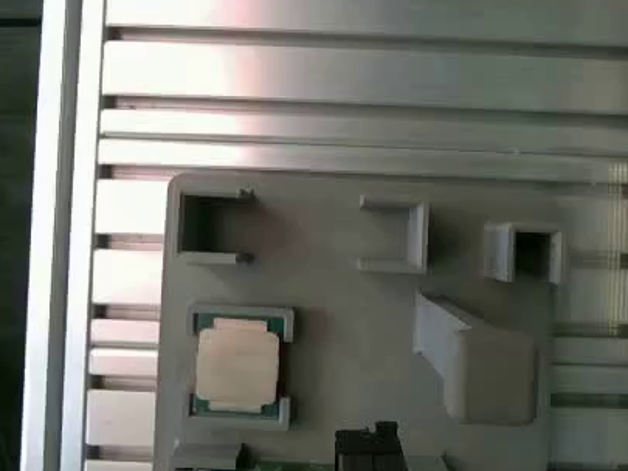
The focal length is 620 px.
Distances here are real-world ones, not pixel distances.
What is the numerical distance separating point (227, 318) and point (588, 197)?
0.213m

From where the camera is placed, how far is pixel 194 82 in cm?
35.1

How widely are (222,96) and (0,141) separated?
1.052 meters

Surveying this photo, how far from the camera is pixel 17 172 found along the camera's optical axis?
1225mm

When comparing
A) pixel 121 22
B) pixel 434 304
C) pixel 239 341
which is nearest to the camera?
pixel 434 304

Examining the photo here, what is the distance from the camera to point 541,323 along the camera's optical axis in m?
0.340

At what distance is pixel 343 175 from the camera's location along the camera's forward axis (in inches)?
13.81

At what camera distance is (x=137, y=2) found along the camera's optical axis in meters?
0.352

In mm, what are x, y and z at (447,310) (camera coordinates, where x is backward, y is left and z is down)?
(-274, -59, 33)

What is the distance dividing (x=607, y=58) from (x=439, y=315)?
18.9 cm

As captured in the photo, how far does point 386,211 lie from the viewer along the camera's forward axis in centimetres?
34.1

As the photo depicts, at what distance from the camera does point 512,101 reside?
34.5 centimetres

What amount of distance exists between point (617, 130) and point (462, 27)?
0.107 meters

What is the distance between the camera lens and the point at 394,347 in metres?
0.342

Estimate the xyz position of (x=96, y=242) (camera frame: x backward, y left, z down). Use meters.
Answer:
(-0.357, 0.124, 0.004)

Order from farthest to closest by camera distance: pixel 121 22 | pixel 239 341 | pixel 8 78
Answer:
pixel 8 78 > pixel 121 22 > pixel 239 341

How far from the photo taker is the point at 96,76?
353 millimetres

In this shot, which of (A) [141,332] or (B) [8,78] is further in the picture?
(B) [8,78]

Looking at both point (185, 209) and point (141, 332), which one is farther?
point (141, 332)

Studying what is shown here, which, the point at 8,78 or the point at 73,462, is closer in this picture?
the point at 73,462

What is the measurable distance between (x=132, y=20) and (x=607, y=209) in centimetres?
29.3

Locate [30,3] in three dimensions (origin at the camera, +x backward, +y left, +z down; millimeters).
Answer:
(-1230, 570, -466)

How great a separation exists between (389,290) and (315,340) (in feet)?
0.162
